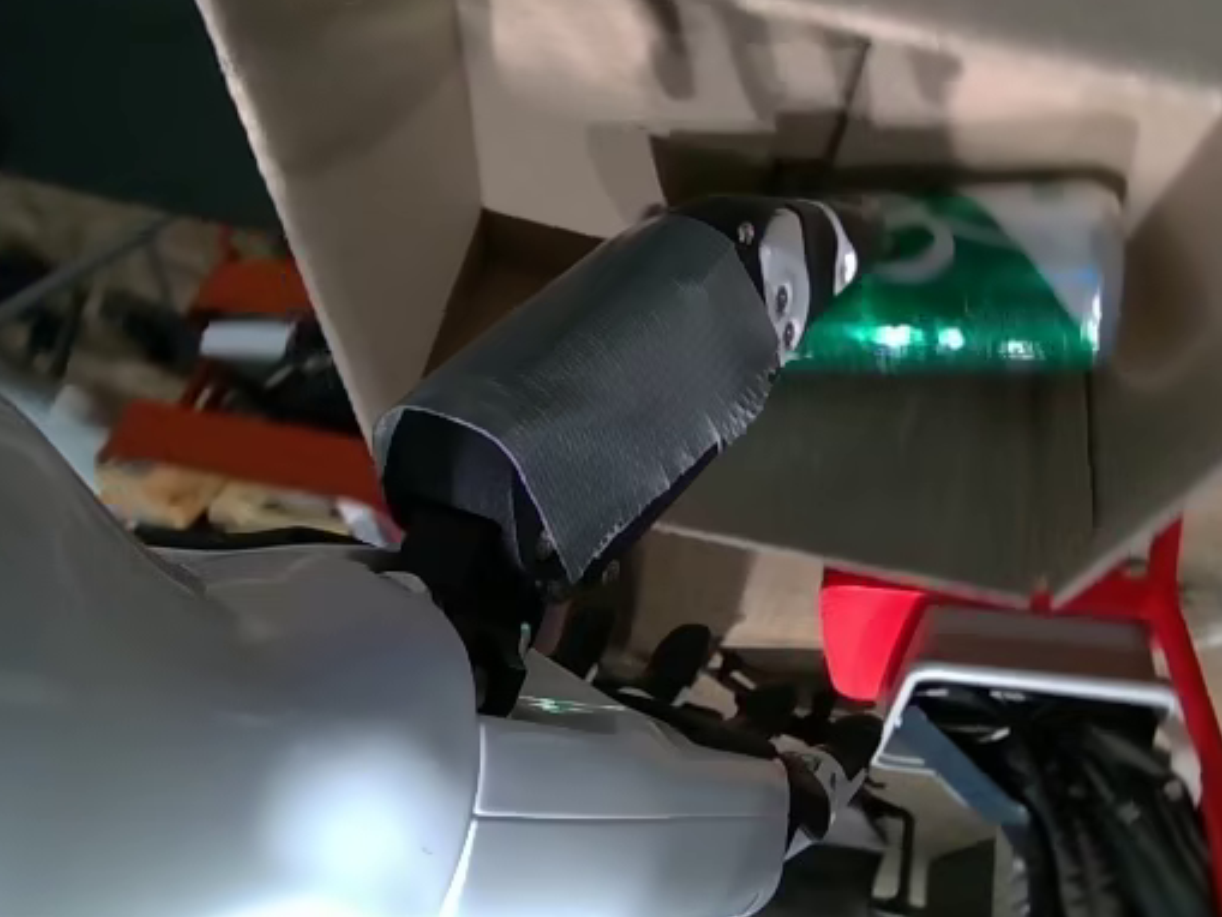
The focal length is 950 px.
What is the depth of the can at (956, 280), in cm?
25.9
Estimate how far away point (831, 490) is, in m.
0.306
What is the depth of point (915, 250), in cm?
24.7
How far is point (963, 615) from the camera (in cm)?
110.9
